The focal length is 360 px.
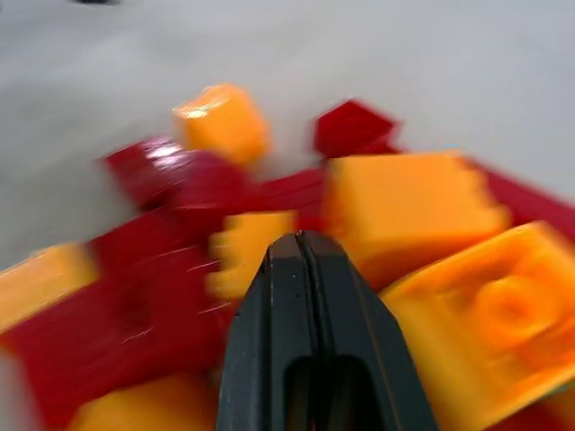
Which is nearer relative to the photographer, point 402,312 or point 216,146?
point 402,312

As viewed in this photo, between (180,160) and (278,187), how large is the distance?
0.132ft

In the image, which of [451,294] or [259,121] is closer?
[451,294]

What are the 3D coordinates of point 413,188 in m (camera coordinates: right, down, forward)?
(0.038, -0.008, 0.101)

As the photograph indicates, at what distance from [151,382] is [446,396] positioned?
70 mm

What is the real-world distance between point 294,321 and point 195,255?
52 mm

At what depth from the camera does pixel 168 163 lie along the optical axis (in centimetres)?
13.8

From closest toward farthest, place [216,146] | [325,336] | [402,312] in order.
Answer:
[325,336] < [402,312] < [216,146]

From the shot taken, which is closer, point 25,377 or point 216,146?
point 25,377

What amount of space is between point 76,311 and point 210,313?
0.04 meters

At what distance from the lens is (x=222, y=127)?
152 mm

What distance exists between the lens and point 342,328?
6.1 cm

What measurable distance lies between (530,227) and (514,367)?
0.119ft

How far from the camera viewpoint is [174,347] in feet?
0.29

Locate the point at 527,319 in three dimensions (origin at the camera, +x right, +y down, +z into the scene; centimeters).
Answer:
(5.5, 2.3, 7.8)

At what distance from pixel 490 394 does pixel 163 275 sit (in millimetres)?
84

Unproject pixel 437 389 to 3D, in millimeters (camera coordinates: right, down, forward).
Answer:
(32, 36, 73)

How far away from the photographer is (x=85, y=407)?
8.1 centimetres

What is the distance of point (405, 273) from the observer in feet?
0.32

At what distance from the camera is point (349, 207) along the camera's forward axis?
0.10 m

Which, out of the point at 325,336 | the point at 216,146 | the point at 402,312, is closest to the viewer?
the point at 325,336

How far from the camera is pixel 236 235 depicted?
105mm

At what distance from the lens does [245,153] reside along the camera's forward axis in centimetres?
15.7
